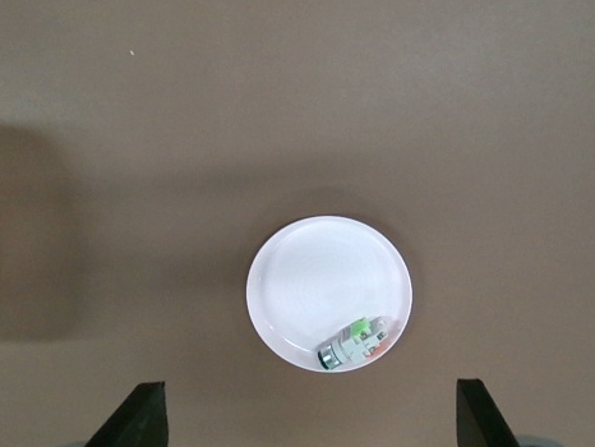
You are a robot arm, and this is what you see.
Q: The white plate closer than 76 cm to the lens?
A: Yes
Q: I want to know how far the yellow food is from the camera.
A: Yellow food not visible
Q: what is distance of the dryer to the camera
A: Not found
Q: Range to the surface at [307, 395]?
A: Approximately 60 cm
